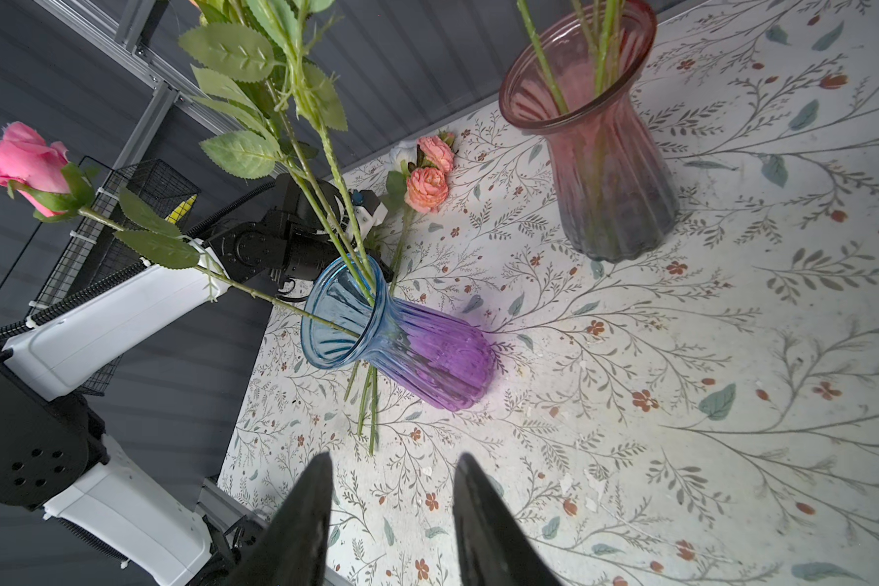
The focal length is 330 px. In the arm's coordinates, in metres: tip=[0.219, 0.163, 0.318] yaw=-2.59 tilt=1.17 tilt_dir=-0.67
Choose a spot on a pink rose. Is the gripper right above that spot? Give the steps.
Pink rose: pixel (20, 159)
Going straight down, the gripper lands at: (607, 499)
Error right in the picture: about -0.236 m
Error up in the picture: about 0.193 m
Picture right, in the arm's axes = (cos(yaw), sin(yaw)) = (cos(-2.59), sin(-2.59)) = (-0.852, -0.524)
Picture up, in the arm's axes = (-sin(yaw), cos(yaw)) = (0.524, -0.852)
Move = error right * picture right + error up * picture up = -0.236 * (-0.852, -0.524) + 0.193 * (0.524, -0.852) = (0.302, -0.041) m
Goal = tip + move = (0.219, 0.163) + (0.302, -0.041) = (0.521, 0.122) m
Length of the move = sqrt(0.302^2 + (-0.041)^2) = 0.305 m
Lined up (within 0.02 m)? 0.305 >= 0.02, so no
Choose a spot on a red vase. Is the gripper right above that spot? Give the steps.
Red vase: pixel (615, 190)
Going straight down, the gripper lands at: (607, 499)
Error right in the picture: about 0.095 m
Error up in the picture: about 0.204 m
Picture right, in the arm's axes = (cos(yaw), sin(yaw)) = (cos(-2.59), sin(-2.59)) = (-0.852, -0.524)
Picture up, in the arm's axes = (-sin(yaw), cos(yaw)) = (0.524, -0.852)
Move = error right * picture right + error up * picture up = 0.095 * (-0.852, -0.524) + 0.204 * (0.524, -0.852) = (0.026, -0.224) m
Goal = tip + move = (0.219, 0.163) + (0.026, -0.224) = (0.245, -0.061) m
Length of the move = sqrt(0.026^2 + (-0.224)^2) = 0.226 m
Lined up (within 0.02 m)? 0.226 >= 0.02, so no
